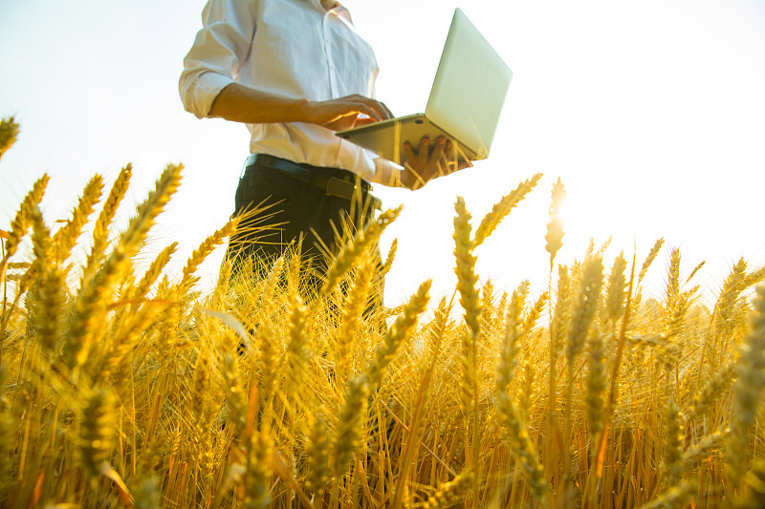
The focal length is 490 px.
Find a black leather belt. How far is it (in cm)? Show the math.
Location: (316, 177)
Opposite edges: (248, 157), (381, 201)
Apparent span = sqrt((381 - 248)^2 + (201 - 157)^2) = 140 px
Real span: about 34.3 cm
Depth = focal length * real span / apparent span = 490 * 34.3 / 140 = 120.0 cm
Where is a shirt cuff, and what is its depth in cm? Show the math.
Location: (207, 92)
Opposite edges: (195, 115), (218, 74)
Apparent span = sqrt((218 - 195)^2 + (115 - 74)^2) = 47 px
Real span: about 10.5 cm
Depth = focal length * real span / apparent span = 490 * 10.5 / 47 = 109.5 cm
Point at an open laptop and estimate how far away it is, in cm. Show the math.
Location: (449, 100)
Opposite edges: (386, 158), (499, 58)
Apparent span = sqrt((499 - 386)^2 + (158 - 58)^2) = 151 px
Real span: about 32.5 cm
Depth = focal length * real span / apparent span = 490 * 32.5 / 151 = 105.5 cm
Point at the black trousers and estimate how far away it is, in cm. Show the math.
Location: (294, 218)
Opposite edges: (230, 239), (370, 201)
Apparent span = sqrt((370 - 230)^2 + (239 - 201)^2) = 145 px
Real span: about 34.7 cm
Depth = focal length * real span / apparent span = 490 * 34.7 / 145 = 117.3 cm
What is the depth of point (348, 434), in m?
0.36
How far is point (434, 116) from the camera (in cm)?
97.4
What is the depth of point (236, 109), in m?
1.07
